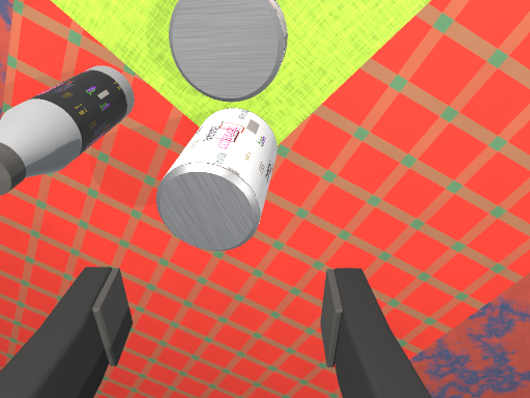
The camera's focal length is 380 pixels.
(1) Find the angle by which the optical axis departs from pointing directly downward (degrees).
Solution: about 34°
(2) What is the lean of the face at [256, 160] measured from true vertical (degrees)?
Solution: about 0°
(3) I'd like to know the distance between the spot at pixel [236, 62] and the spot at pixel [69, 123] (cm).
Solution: about 12 cm
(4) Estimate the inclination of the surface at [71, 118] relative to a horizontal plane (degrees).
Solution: about 90°
